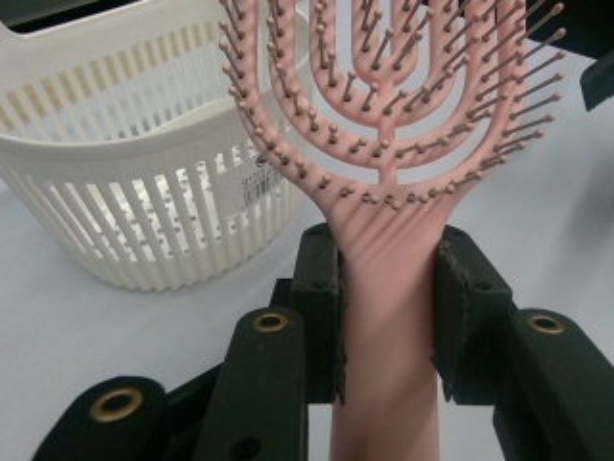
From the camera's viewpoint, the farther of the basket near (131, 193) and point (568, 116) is point (568, 116).
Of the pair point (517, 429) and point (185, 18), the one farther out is point (185, 18).
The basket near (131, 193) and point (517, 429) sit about 150 mm from each other.
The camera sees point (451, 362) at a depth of 76 mm.
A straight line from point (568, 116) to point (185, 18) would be 318 mm long.
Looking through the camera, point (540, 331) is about 65 mm away.
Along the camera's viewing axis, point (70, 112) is 224 mm out.
